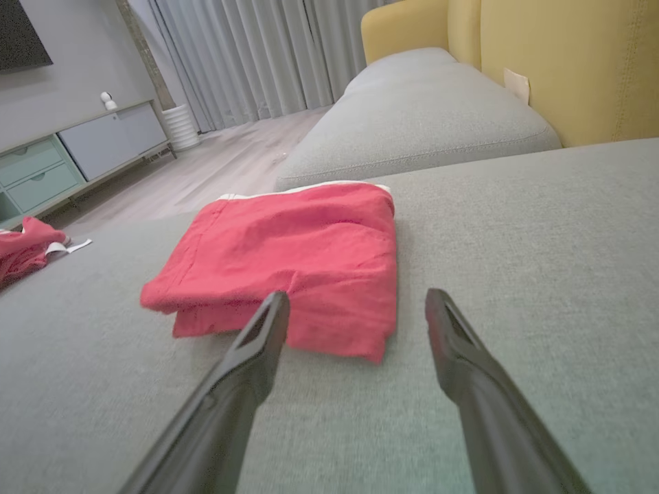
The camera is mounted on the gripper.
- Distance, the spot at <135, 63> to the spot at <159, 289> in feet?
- 13.1 ft
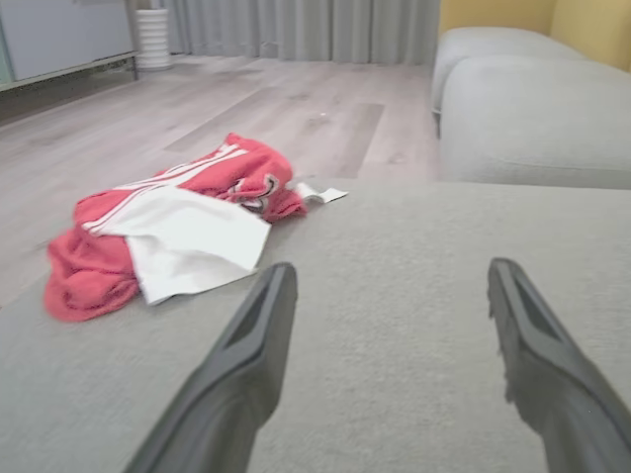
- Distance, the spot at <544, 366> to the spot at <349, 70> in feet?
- 11.9 ft
